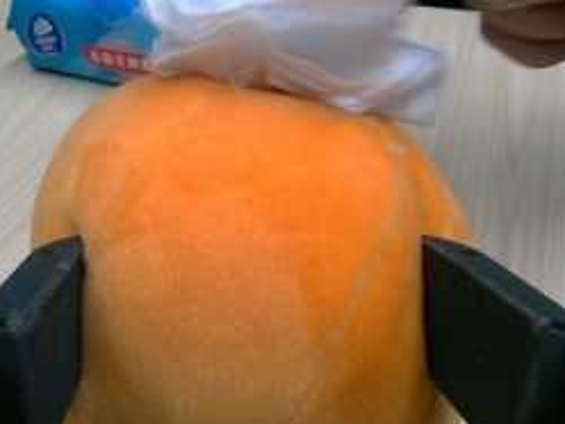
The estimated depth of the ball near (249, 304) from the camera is 7 cm.
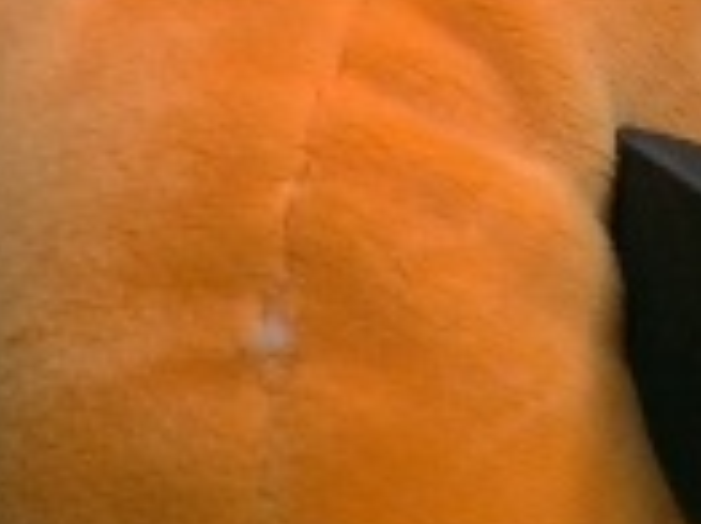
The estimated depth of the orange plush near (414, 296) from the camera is 8 cm.
